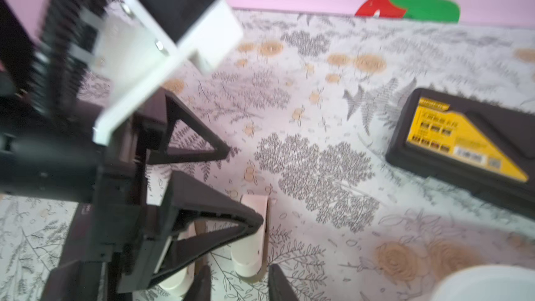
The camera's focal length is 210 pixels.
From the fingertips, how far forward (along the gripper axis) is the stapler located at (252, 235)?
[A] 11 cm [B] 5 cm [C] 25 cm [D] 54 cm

B

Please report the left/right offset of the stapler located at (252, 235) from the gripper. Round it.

right by 1 cm

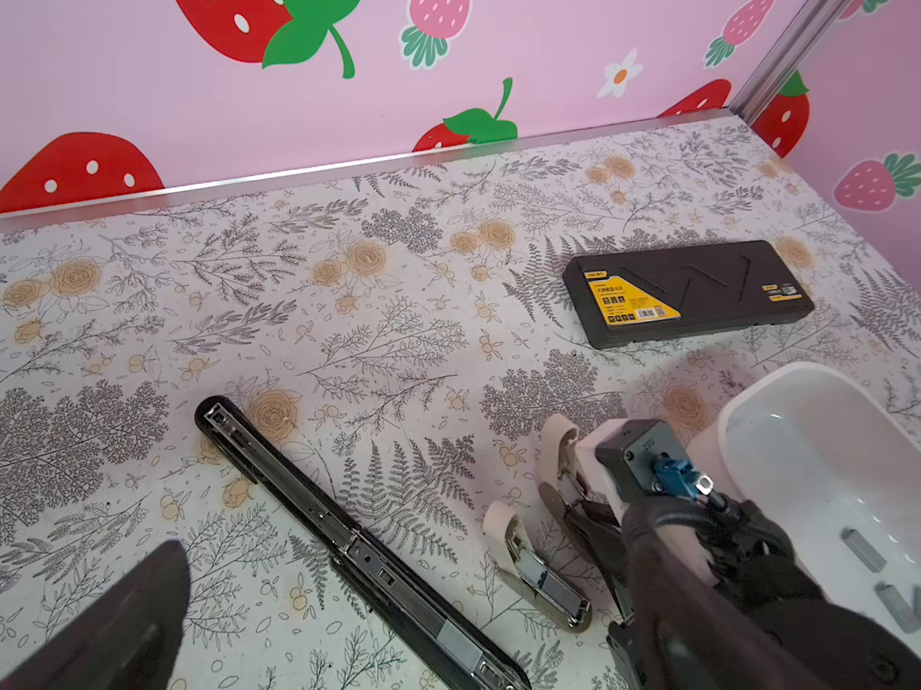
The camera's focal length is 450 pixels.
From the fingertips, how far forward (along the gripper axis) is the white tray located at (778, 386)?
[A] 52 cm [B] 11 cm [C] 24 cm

C

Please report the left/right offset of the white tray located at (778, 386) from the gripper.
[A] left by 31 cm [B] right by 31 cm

B

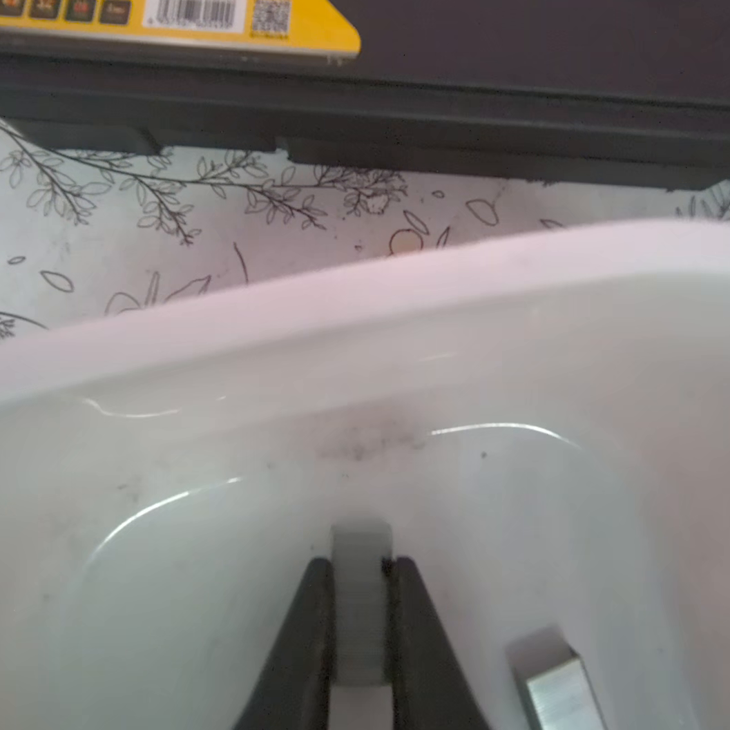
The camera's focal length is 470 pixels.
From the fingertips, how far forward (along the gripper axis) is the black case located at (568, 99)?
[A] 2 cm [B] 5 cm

B

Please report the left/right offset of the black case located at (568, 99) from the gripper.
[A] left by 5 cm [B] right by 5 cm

B

